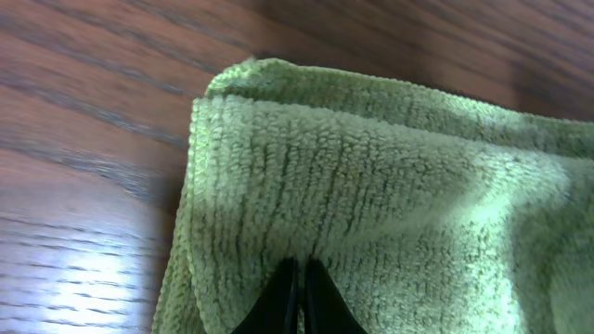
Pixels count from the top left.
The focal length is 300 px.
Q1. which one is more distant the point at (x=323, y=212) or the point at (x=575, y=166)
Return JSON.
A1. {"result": "point at (x=575, y=166)"}

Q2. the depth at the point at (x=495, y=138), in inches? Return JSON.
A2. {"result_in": 4.2}

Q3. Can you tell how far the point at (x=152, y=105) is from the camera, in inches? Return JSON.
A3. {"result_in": 3.3}

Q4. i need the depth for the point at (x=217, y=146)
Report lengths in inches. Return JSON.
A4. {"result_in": 3.3}

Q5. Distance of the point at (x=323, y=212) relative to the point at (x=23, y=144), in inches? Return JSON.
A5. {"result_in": 3.2}

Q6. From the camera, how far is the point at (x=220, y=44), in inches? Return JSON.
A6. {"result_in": 3.4}

